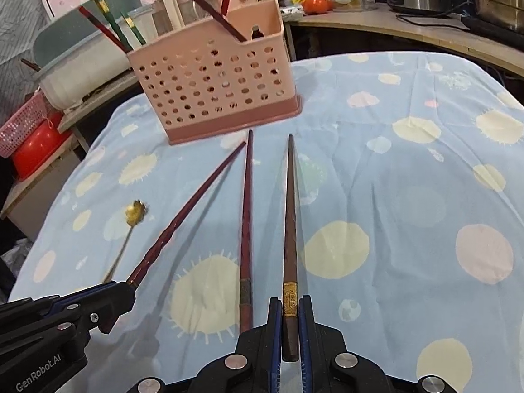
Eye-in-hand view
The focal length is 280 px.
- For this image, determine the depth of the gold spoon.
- 255 millimeters
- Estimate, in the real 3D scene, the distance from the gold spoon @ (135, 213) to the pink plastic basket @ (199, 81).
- 165 millimeters
